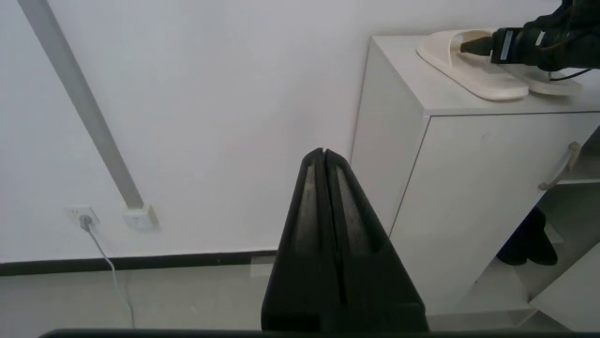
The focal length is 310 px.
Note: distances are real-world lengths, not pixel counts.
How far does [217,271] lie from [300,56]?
785 mm

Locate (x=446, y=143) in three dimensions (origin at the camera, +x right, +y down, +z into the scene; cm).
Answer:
(20.9, -4.1, 42.4)

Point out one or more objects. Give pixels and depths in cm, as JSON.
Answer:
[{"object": "cabinet", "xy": [469, 197], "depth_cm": 51.4}]

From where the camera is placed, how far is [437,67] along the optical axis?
0.478m

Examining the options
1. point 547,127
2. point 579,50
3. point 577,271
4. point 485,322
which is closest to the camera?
point 579,50

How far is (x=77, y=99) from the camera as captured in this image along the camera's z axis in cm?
63.8

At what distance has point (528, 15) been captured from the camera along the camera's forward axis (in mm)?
629

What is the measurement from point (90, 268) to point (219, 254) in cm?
44.5

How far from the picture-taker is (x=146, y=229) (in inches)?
37.11

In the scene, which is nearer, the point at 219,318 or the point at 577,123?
the point at 577,123

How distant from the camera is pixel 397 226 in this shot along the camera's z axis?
54.4 cm

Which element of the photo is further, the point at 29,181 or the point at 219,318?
the point at 219,318

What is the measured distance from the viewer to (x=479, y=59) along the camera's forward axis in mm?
461

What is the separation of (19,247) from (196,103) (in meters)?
0.800

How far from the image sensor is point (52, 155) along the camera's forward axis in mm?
738

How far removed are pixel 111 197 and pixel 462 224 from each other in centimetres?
87.8

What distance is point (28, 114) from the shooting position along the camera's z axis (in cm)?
66.6

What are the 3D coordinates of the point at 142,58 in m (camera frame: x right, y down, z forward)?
(-0.317, -0.232, 0.615)
